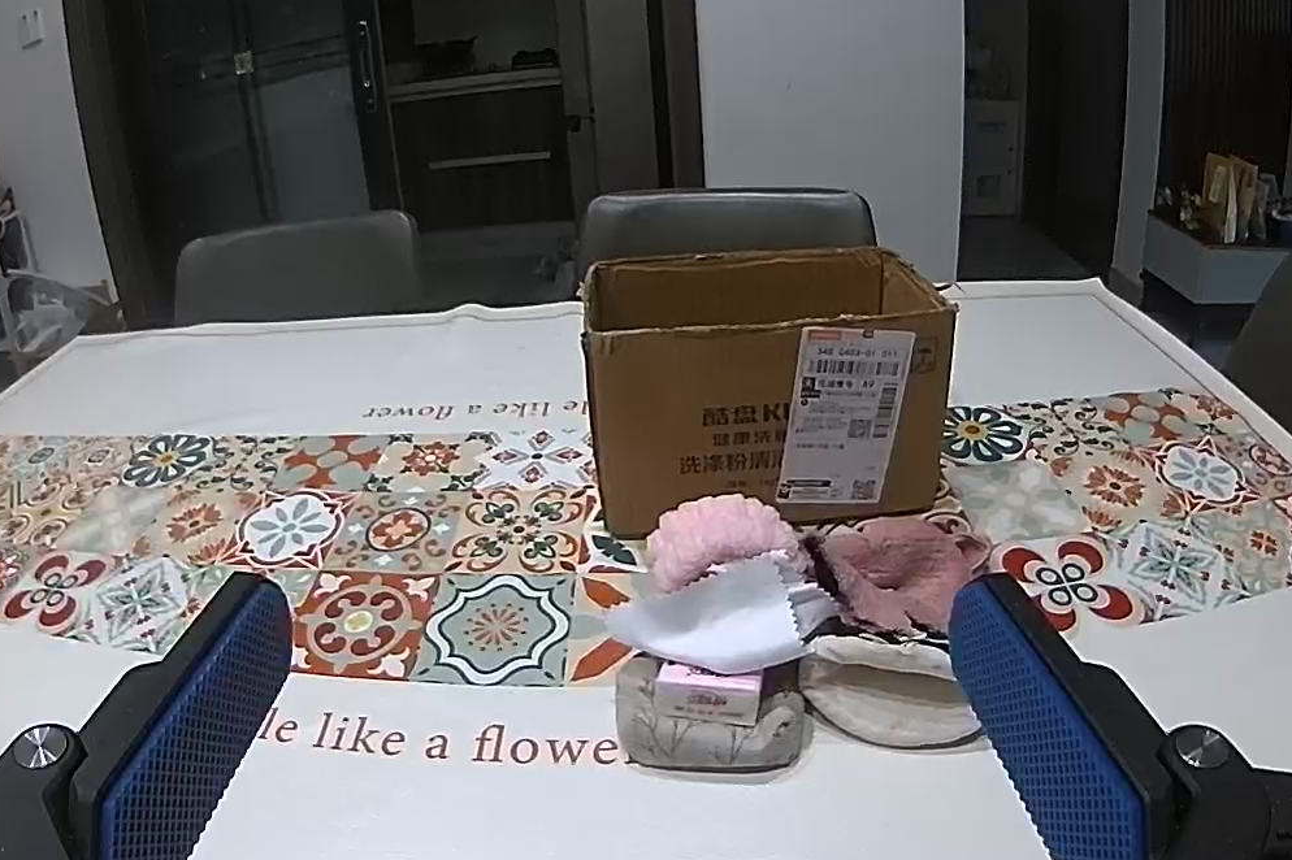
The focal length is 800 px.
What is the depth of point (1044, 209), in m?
3.327
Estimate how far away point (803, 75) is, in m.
1.574
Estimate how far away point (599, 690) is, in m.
0.408
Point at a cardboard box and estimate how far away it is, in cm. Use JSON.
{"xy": [697, 344], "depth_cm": 46.7}
